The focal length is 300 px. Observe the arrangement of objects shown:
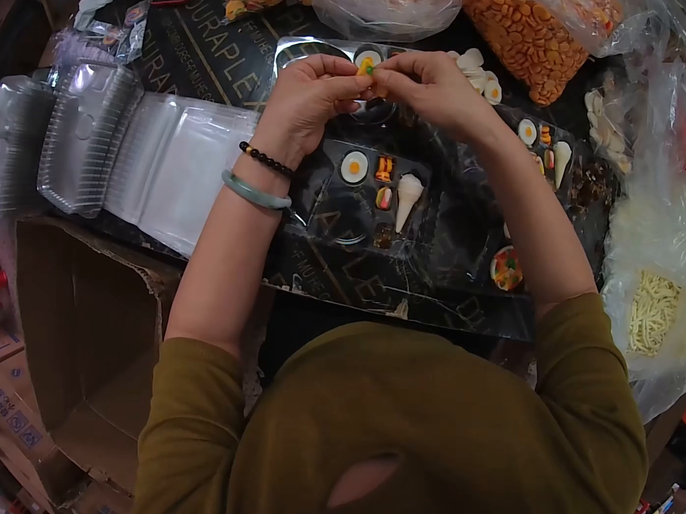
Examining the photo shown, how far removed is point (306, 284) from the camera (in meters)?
0.36

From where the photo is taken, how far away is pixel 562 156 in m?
0.33

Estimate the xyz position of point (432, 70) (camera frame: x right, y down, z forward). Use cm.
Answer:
(7.8, -16.0, 21.6)

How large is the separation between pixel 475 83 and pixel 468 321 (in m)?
0.31

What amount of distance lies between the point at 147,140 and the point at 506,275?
0.50 metres

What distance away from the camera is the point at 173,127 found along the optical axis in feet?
1.03

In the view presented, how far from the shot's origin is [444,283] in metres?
0.37

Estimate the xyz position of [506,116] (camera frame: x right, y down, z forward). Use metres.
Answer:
(0.226, -0.190, 0.337)

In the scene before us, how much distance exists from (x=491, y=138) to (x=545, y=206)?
0.258ft

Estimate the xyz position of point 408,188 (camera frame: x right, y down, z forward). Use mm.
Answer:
(74, -76, 327)

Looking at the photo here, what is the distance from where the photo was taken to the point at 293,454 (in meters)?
0.17

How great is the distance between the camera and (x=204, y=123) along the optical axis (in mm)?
324

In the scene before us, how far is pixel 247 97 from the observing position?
12.71 inches

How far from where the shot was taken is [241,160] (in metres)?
0.24

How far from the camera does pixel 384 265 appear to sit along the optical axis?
0.36m

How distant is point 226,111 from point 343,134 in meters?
0.15

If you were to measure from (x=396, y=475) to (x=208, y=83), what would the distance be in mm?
450
